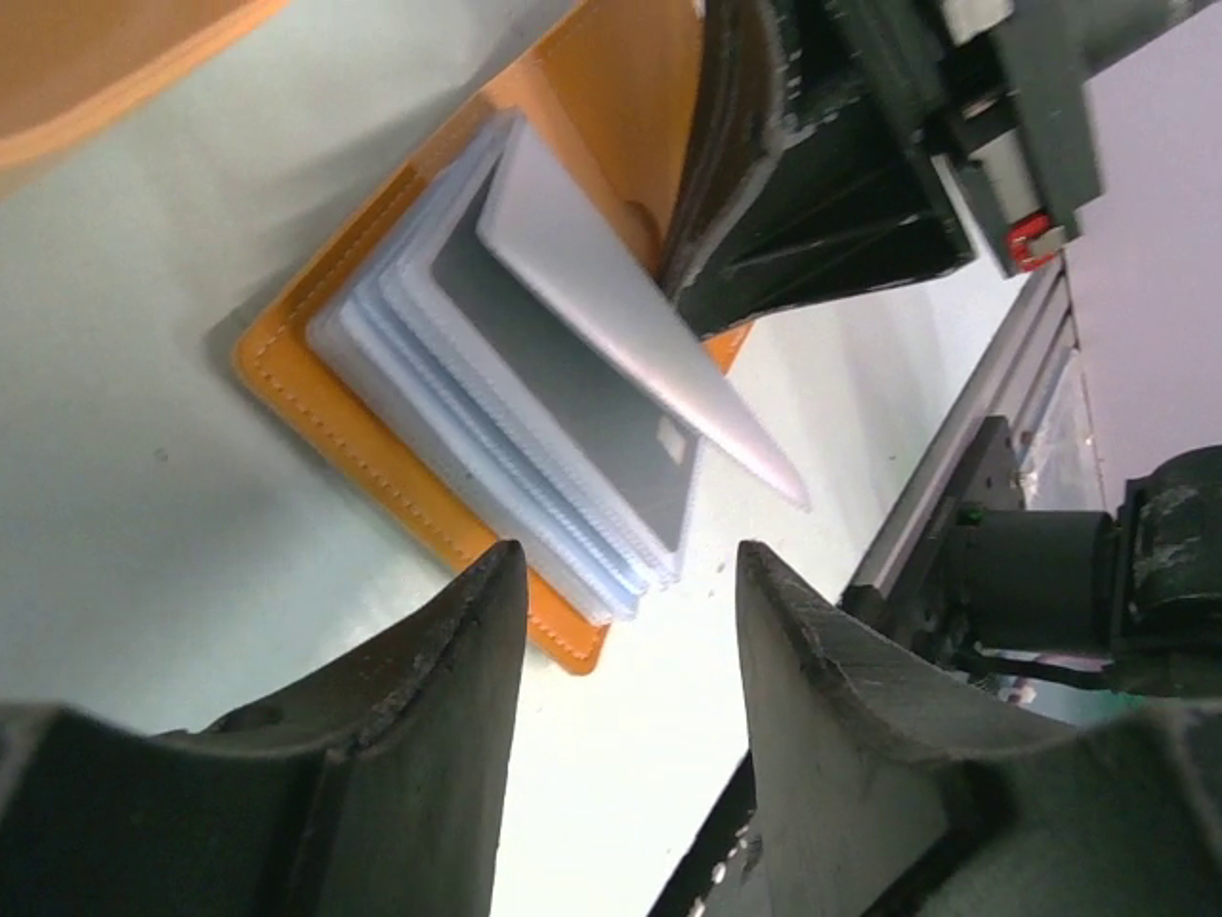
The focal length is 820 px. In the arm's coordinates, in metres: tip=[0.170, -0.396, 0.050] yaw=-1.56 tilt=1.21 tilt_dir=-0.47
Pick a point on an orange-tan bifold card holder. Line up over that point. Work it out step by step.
Orange-tan bifold card holder: pixel (445, 342)
Going straight down, the gripper lands at: (475, 557)
Offset right in the image ~ -0.028 m
Offset up in the image ~ 0.038 m
Image right, in the arm's axes = (cos(yaw), sin(yaw)) = (cos(-1.56), sin(-1.56)) = (0.011, -1.000)
Image up, in the arm's axes = (-sin(yaw), cos(yaw)) = (1.000, 0.011)
Move = offset right * image right + offset up * image up = -0.028 * (0.011, -1.000) + 0.038 * (1.000, 0.011) = (0.038, 0.028) m
Target = tip + move = (0.170, -0.396) + (0.038, 0.028) = (0.208, -0.368) m
Distance to move = sqrt(0.038**2 + 0.028**2) = 0.047 m
Lined up already (within 0.02 m)? 0.047 >= 0.02, so no
